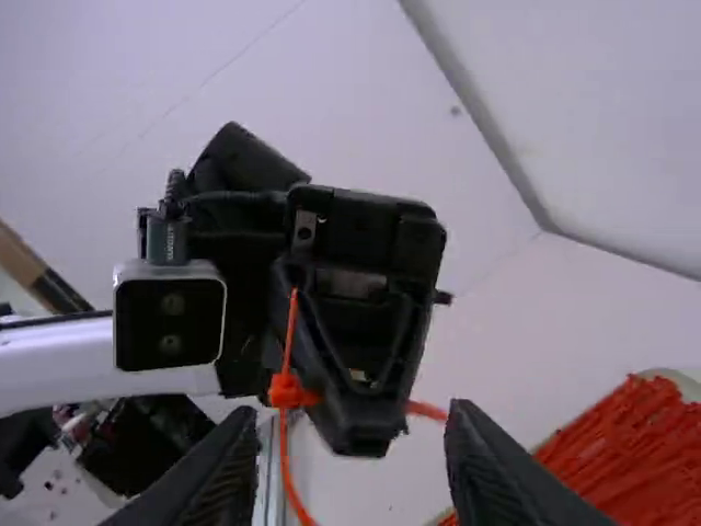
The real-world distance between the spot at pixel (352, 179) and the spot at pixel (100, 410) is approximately 165.6 centimeters.
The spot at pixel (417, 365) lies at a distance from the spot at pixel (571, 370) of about 49.7 centimeters.
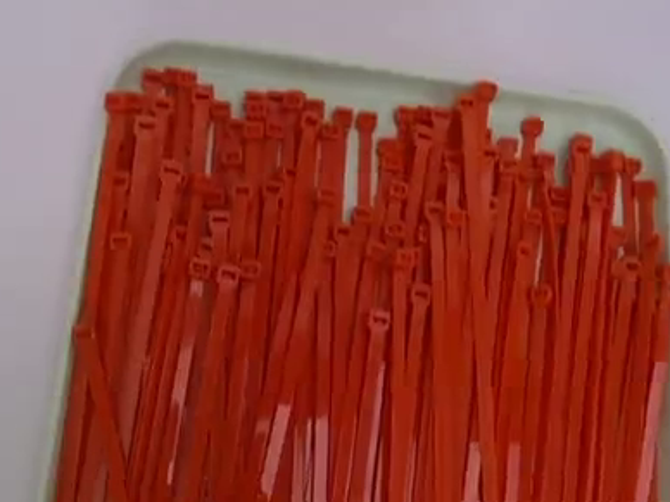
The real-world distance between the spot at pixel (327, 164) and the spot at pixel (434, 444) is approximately 13.3 centimeters.
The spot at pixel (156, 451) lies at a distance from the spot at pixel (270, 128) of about 15.0 centimeters.
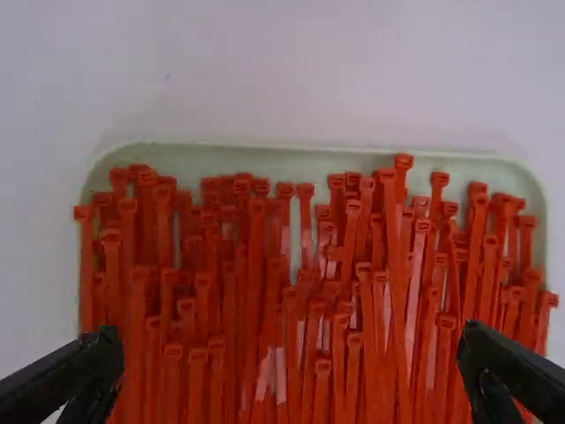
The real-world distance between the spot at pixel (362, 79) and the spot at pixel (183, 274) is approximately 15.1 centimeters.
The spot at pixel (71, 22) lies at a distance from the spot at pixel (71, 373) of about 19.3 centimeters.
